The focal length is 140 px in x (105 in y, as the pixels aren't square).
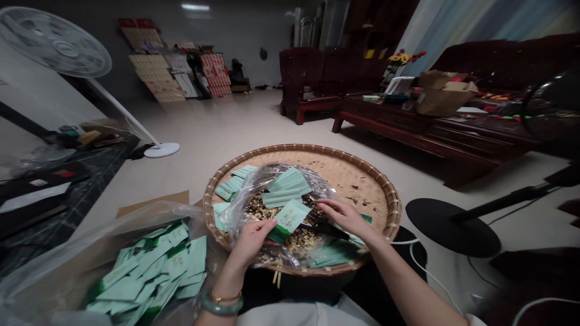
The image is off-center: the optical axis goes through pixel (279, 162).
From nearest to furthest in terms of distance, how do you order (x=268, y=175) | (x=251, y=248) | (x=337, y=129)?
1. (x=251, y=248)
2. (x=268, y=175)
3. (x=337, y=129)

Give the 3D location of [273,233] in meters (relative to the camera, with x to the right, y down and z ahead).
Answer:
(-0.013, 0.206, 0.309)

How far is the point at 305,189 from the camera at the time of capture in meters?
0.435

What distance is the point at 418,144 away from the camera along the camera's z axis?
1.141 m

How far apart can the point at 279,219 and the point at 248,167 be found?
1.487 feet

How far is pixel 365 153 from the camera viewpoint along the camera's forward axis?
161.3cm

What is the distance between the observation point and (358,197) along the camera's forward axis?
53.1 centimetres

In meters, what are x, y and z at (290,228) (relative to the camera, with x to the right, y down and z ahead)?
(0.023, 0.189, 0.308)

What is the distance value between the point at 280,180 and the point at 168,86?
4.837 meters

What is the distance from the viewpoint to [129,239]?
1.816 feet

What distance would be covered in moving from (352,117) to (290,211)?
5.397 ft

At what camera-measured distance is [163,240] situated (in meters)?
0.529

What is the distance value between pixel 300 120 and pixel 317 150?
1.395 meters

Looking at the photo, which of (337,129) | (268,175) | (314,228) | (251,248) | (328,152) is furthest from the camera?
(337,129)

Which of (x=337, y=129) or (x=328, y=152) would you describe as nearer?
(x=328, y=152)

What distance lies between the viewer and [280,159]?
0.785 m

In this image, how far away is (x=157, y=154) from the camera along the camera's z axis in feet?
5.128

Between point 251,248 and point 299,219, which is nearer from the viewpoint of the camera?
point 251,248

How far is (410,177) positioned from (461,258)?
2.382ft

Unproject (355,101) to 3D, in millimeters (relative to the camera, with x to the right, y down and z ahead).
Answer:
(826, -877, 1536)

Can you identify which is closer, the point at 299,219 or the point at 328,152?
the point at 299,219

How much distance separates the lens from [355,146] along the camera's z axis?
5.670 ft

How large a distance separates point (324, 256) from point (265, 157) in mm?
591
